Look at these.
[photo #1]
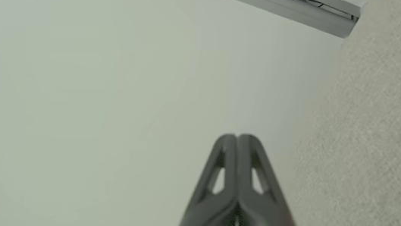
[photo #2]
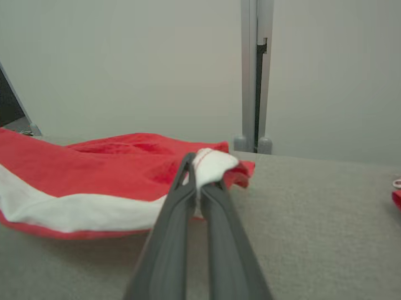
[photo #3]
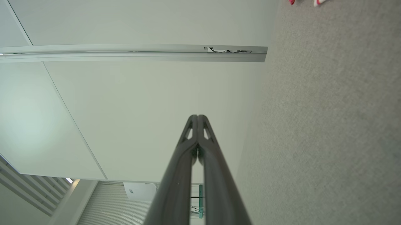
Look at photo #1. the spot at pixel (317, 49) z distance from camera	701 mm.
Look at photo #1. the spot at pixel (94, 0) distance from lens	696 mm.
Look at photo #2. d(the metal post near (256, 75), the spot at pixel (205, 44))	153 mm.
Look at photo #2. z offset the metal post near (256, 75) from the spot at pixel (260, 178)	262 mm.
